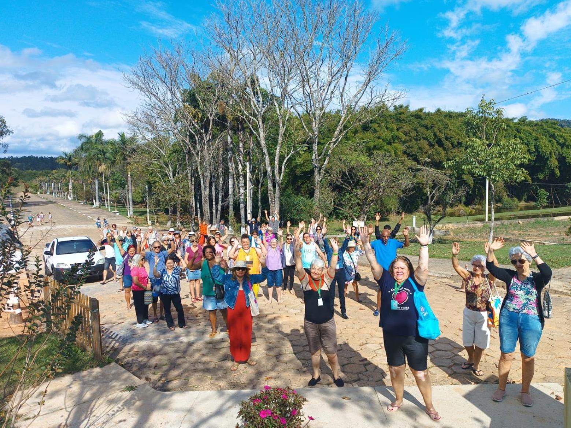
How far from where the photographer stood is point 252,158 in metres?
38.6

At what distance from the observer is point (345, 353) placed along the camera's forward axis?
6763mm

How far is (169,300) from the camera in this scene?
318 inches

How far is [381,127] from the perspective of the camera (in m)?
43.1

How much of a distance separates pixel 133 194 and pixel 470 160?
58.3m

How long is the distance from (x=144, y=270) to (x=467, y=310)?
18.6 feet

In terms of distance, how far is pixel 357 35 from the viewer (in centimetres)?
2223

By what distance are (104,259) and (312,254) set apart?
8.48m

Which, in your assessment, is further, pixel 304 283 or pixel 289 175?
pixel 289 175

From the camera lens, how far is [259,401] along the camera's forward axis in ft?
11.7

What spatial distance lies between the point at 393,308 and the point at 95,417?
11.8ft

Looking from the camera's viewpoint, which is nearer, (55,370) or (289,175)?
(55,370)

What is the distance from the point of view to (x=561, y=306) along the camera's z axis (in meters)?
9.12

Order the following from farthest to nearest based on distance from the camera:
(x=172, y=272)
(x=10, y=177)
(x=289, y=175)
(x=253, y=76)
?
(x=289, y=175)
(x=253, y=76)
(x=172, y=272)
(x=10, y=177)

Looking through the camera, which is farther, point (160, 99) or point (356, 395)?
point (160, 99)

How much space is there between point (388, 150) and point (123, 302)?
31.9 metres

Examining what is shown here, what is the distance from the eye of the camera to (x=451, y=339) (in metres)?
7.20

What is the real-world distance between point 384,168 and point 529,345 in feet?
85.2

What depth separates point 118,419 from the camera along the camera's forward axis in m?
4.79

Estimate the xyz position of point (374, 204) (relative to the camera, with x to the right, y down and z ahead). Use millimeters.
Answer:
(7161, -741, 33941)

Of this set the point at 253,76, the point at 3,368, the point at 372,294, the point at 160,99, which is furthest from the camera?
the point at 160,99

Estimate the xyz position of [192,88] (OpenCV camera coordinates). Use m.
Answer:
(-6.33, -8.58, 28.85)

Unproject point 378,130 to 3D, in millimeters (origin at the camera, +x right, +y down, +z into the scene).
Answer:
(9365, -8449, 42459)
